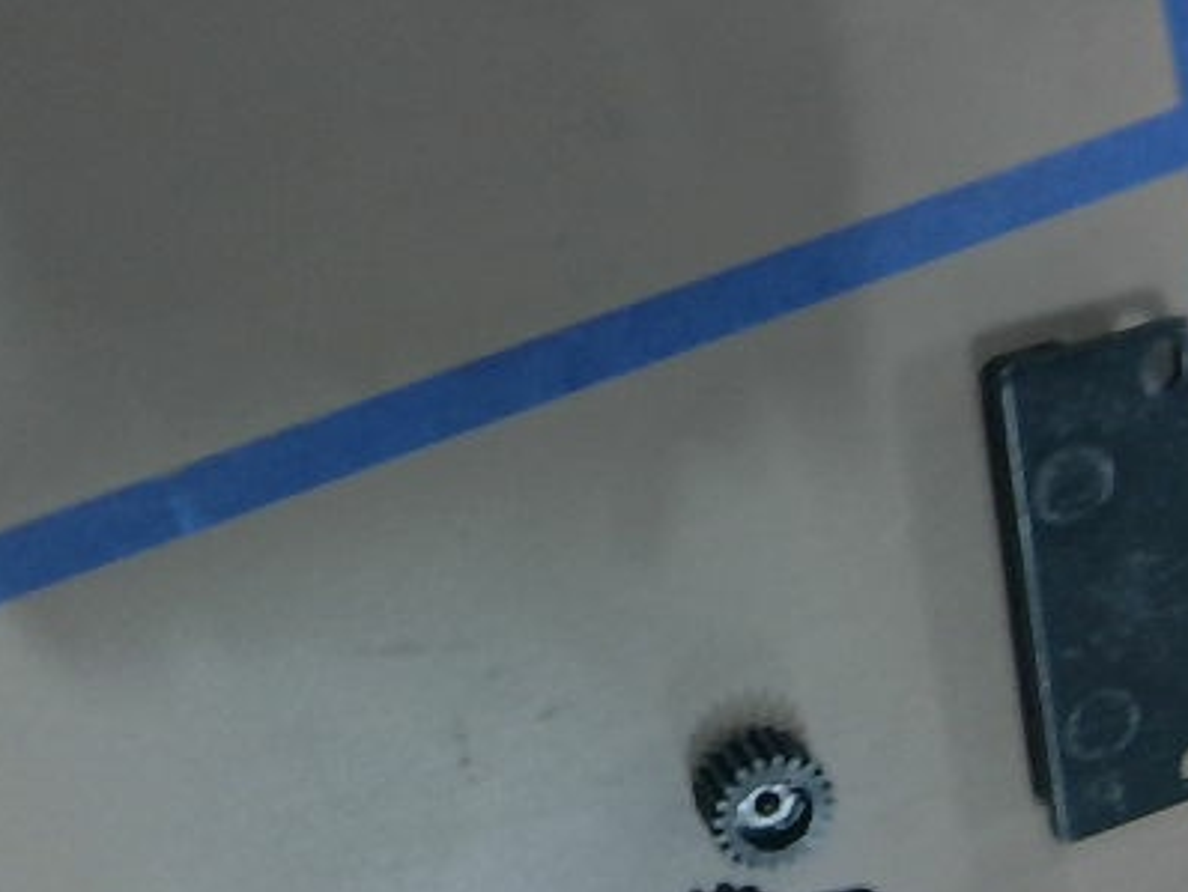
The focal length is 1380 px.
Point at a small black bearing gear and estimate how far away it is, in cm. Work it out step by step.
Position in the image: (762, 792)
Edges: (735, 738), (795, 859)
Size in pixels = √((795 − 735)² + (859 − 738)²) = 135 px
Real size ≈ 2.3 cm
Distance from the camera = focal length × real size ÷ size in pixels = 1380 × 2.3 ÷ 135 = 23.5 cm
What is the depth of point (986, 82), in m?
0.210
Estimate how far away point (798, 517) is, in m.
0.222
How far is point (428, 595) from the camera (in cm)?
21.0
